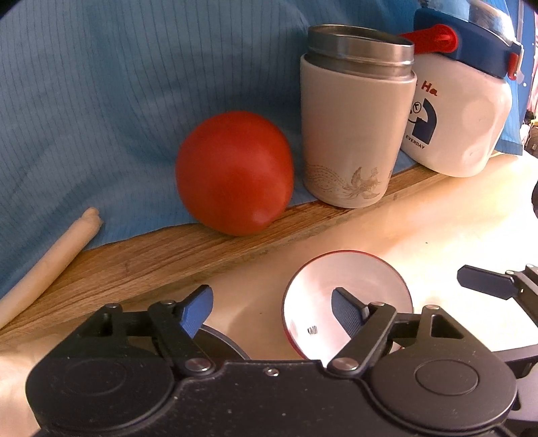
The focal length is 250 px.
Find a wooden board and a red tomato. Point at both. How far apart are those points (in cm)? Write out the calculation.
Wooden board: at (167, 255), depth ≈ 15.2 cm
Red tomato: at (233, 175), depth ≈ 12.3 cm
Difference across the image ≈ 6.5 cm
Depth difference = 15.2 − 12.3 = 2.9 cm
Total distance = √(difference across the image² + depth difference²) = √(6.5² + 2.9²) = 7.1 cm
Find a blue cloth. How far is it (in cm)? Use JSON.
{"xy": [100, 100], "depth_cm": 11.3}
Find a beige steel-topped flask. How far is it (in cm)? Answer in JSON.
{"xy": [353, 134], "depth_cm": 12.2}
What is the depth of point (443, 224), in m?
0.223
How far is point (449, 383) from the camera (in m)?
0.044
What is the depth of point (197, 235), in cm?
16.0
